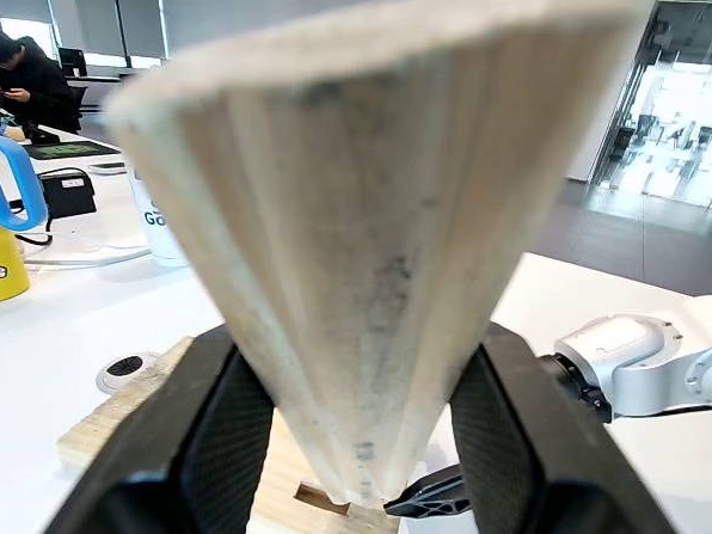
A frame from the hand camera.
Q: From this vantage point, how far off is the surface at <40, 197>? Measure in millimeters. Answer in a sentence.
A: From the lens, the surface at <40, 197> is about 404 millimetres away.
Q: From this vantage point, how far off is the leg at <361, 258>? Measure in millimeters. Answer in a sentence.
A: From the lens, the leg at <361, 258> is about 50 millimetres away.
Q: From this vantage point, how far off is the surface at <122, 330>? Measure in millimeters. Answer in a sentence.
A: From the lens, the surface at <122, 330> is about 390 millimetres away.
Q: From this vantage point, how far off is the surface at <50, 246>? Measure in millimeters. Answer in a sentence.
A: From the lens, the surface at <50, 246> is about 565 millimetres away.
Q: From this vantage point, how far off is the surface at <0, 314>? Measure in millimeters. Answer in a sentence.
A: From the lens, the surface at <0, 314> is about 399 millimetres away.
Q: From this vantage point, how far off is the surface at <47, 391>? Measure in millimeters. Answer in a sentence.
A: From the lens, the surface at <47, 391> is about 306 millimetres away.
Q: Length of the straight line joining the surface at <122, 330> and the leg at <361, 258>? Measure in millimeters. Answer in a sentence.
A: In the real scene, the surface at <122, 330> and the leg at <361, 258> are separated by 431 millimetres, point to point.
